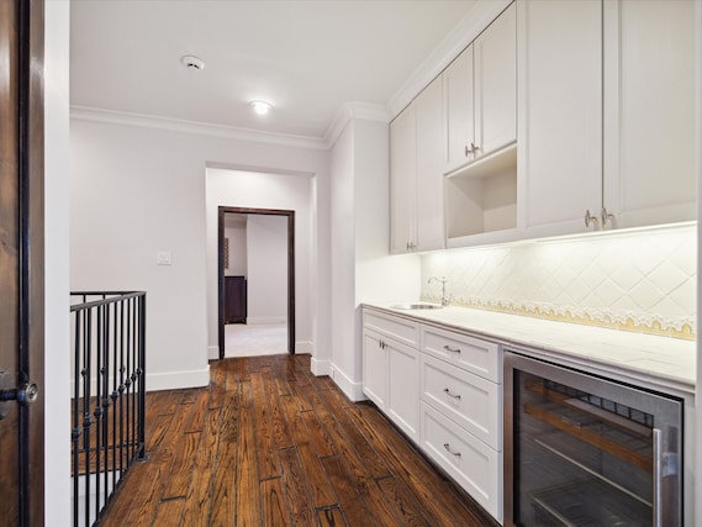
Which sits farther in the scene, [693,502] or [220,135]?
[220,135]

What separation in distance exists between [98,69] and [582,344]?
3.36 metres

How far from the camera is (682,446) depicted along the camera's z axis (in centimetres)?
91

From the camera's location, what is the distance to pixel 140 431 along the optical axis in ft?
6.94

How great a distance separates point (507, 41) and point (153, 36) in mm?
2056

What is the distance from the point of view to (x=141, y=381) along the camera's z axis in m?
2.13

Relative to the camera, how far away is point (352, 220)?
306 centimetres

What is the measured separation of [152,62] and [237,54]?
24.4 inches

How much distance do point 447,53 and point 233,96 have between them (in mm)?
1705

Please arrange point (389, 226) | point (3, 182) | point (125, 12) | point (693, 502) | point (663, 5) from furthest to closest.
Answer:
point (389, 226)
point (125, 12)
point (663, 5)
point (693, 502)
point (3, 182)

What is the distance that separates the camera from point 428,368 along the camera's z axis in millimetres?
1995

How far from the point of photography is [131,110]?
3.10 m

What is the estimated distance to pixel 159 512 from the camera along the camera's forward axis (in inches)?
63.3

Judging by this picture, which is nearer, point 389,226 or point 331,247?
point 389,226

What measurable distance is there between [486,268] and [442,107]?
1.13 m

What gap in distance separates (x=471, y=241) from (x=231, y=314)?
6.31m

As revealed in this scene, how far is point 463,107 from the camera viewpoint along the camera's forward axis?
212cm

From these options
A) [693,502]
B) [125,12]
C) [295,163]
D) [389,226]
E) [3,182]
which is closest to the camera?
[3,182]

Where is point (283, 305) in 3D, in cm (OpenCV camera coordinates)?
(-149, 92, 760)

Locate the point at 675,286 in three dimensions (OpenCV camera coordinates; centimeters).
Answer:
(128, 9, 140)

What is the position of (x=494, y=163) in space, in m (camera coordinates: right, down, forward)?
(0.83, -0.58, 2.04)

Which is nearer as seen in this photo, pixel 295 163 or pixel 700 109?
pixel 700 109

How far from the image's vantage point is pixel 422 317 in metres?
2.05
